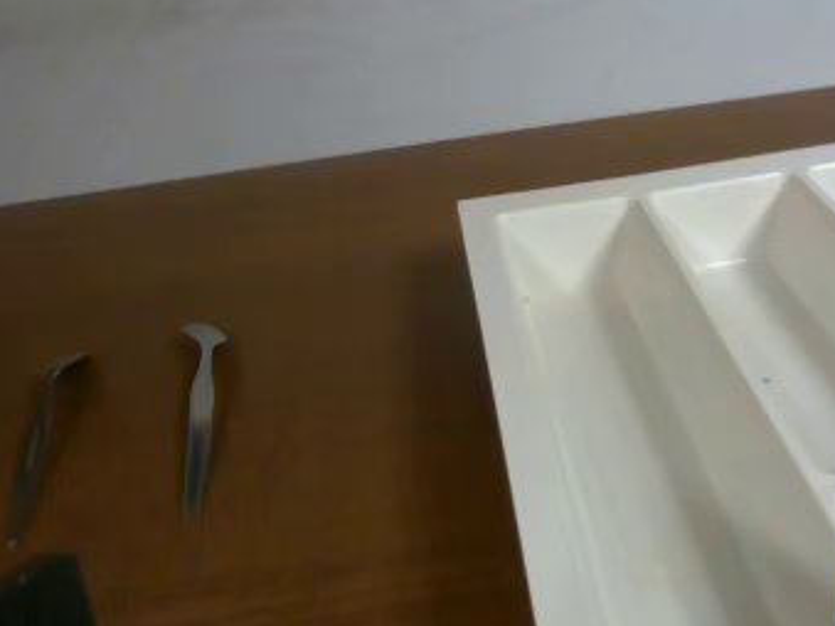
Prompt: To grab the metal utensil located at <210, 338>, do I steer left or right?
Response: left

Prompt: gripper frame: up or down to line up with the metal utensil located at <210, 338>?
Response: down

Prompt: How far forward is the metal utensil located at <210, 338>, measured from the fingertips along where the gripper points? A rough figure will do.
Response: 30 cm

